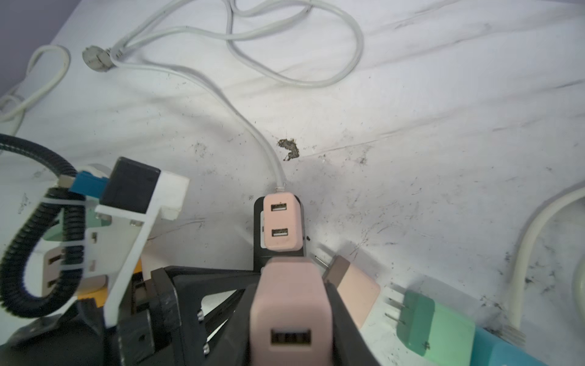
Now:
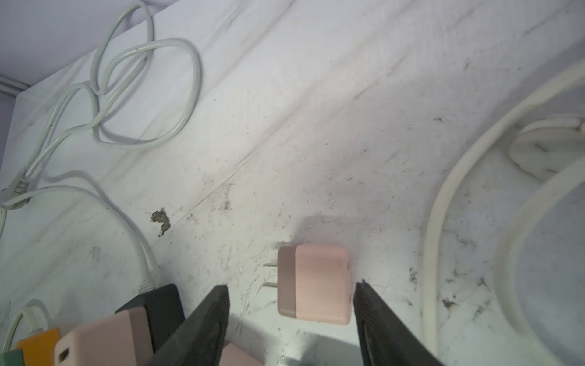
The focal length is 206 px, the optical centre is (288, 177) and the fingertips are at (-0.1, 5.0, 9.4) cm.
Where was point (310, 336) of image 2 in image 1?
[418, 275]
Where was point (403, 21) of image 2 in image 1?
[541, 96]
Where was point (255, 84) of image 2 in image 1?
[411, 83]
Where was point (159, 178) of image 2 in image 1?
[295, 114]
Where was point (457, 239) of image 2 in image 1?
[543, 244]
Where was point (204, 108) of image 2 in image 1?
[357, 79]
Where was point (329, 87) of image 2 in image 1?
[475, 114]
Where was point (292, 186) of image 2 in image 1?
[428, 169]
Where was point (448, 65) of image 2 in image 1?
[564, 139]
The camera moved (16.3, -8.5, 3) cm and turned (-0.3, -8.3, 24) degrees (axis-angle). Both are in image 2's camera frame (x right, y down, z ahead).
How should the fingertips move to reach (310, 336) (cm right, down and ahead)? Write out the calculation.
Same point in image 1: (418, 275)
Lens distortion: small
Corrected for the turn = (418, 275) rotated by (0.3, 8.3, -24) degrees = (497, 210)
Parallax in x = 497 − 310 = 187 px
Pixels from centre = 497 − 288 = 209 px
Depth = (focal length × move right − pixels from centre × move ahead) ÷ parallax = (206 × 16.3 − 209 × 3) ÷ 187 = (3357.8 − 627) ÷ 187 = 2730.8 ÷ 187 = 14.6 cm
Right of the camera ≈ 1.6 cm
Down from the camera ≈ 10.6 cm
From the fingertips = (right, down, depth) − fingertips = (1.6, 10.6, 14.6) − (-0.1, 5.0, 9.4) = (1.7, 5.6, 5.2) cm
Is that point where the fingertips would close? no
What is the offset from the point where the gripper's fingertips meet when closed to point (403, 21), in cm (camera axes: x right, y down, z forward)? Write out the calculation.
Same point in image 1: (541, 96)
Lens distortion: small
Corrected for the turn = (541, 96) rotated by (0.3, 8.3, -24) degrees = (560, -45)
Parallax in x = 560 − 403 = 157 px
Pixels from centre = 560 − 288 = 272 px
Depth = (focal length × move right − pixels from centre × move ahead) ÷ parallax = (206 × 16.3 − 272 × 3) ÷ 157 = (3357.8 − 816) ÷ 157 = 2541.8 ÷ 157 = 16.2 cm
Right of the camera ≈ 9.1 cm
Down from the camera ≈ -11.5 cm
From the fingertips = (right, down, depth) − fingertips = (9.1, -11.5, 16.2) − (-0.1, 5.0, 9.4) = (9.2, -16.5, 6.8) cm
Is that point where the fingertips would close? no
